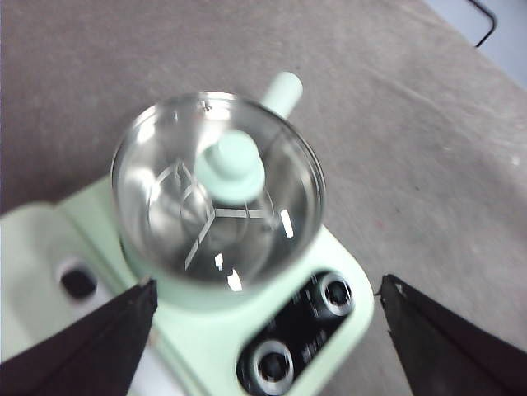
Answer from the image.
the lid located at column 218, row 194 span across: 4.3 cm
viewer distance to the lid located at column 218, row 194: 24.9 cm
